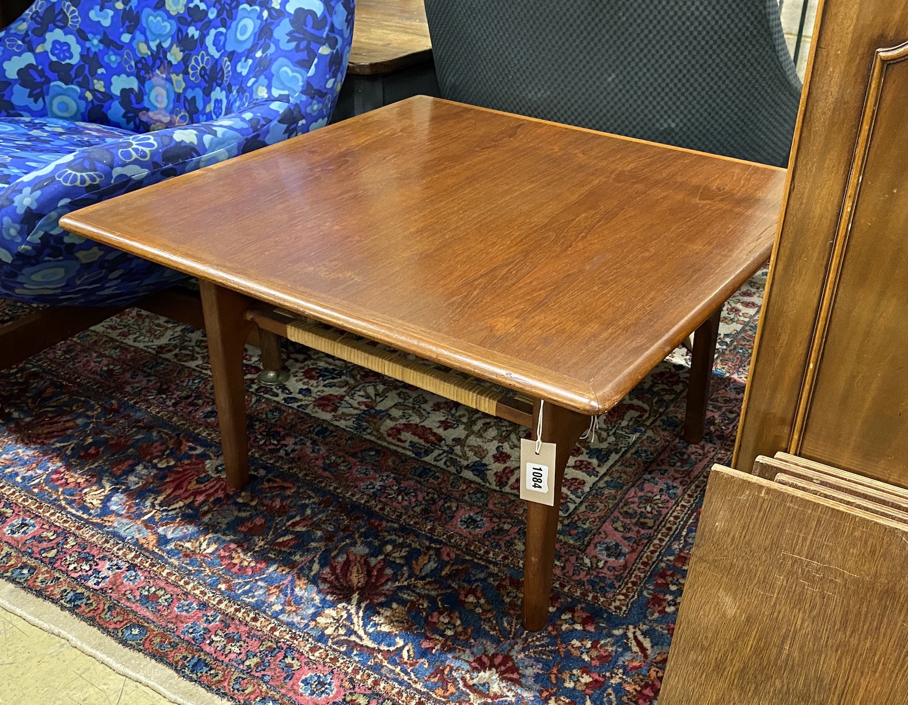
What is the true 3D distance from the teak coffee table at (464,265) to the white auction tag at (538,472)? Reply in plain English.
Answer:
I'd say 0.35 m.
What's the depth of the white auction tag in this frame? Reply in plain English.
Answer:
2.07 m or so.
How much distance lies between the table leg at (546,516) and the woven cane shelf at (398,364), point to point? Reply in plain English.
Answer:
That's roughly 0.35 m.
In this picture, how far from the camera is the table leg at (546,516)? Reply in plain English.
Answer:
That's 2.12 m.
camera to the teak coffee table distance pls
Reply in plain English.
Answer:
Roughly 2.14 m.
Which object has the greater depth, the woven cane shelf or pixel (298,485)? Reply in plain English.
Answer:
That's pixel (298,485).
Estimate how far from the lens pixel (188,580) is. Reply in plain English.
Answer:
Estimated at 2.35 m.
